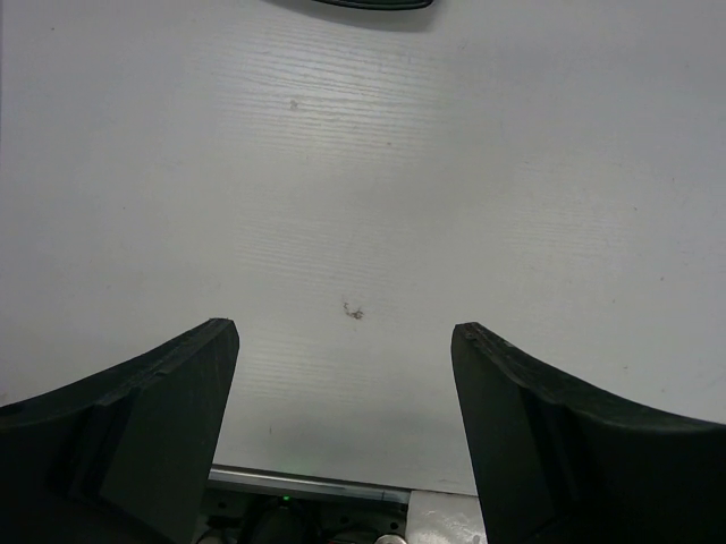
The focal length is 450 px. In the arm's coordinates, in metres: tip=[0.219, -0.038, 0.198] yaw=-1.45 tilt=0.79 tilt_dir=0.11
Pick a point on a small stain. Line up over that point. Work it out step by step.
Small stain: pixel (356, 314)
Spot straight below the gripper: (350, 279)
Error right in the picture ≈ 0.006 m
Error up in the picture ≈ -0.027 m
Picture right, in the arm's axes = (cos(yaw), sin(yaw)) = (cos(-1.45), sin(-1.45)) = (0.121, -0.993)
Picture up, in the arm's axes = (-sin(yaw), cos(yaw)) = (0.993, 0.121)
Move = error right * picture right + error up * picture up = 0.006 * (0.121, -0.993) + (-0.027) * (0.993, 0.121) = (-0.026, -0.009) m
Goal = tip + move = (0.219, -0.038) + (-0.026, -0.009) = (0.193, -0.047) m
Distance to move = sqrt((-0.026)^2 + (-0.009)^2) = 0.028 m
Lined up already (within 0.02 m)? 0.028 >= 0.02, so no
